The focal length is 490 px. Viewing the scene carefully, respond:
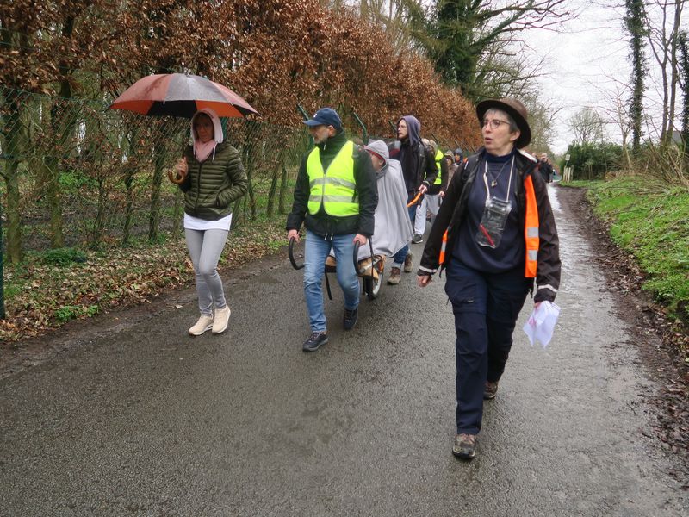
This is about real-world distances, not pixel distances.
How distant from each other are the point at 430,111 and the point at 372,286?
16909 mm

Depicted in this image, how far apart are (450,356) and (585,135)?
57.6 metres

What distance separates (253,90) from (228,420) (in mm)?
6663

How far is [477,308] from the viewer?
3.12 m

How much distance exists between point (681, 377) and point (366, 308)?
3122 millimetres

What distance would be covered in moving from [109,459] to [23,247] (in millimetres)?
4774

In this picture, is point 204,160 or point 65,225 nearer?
point 204,160

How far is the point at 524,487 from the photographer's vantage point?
9.04 feet

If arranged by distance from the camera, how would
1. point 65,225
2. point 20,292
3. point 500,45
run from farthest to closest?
point 500,45 > point 65,225 > point 20,292

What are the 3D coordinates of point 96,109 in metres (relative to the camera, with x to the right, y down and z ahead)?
(-3.16, -1.89, 6.24)

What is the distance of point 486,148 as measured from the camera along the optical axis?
3121 mm

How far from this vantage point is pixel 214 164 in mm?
4430

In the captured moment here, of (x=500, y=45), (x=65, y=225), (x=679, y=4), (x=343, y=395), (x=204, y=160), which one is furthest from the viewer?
(x=500, y=45)

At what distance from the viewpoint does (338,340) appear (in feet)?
15.8

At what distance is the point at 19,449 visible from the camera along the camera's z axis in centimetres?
292

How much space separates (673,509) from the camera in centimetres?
260

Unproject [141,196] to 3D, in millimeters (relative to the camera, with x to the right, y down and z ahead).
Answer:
(-3067, -944, 7422)

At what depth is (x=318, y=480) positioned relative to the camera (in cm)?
275

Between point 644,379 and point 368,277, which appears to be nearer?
point 644,379

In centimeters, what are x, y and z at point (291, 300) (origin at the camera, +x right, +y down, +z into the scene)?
(-65, 52, 605)

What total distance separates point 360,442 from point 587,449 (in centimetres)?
146

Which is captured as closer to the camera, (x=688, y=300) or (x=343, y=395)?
(x=343, y=395)

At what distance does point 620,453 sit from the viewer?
3096 millimetres
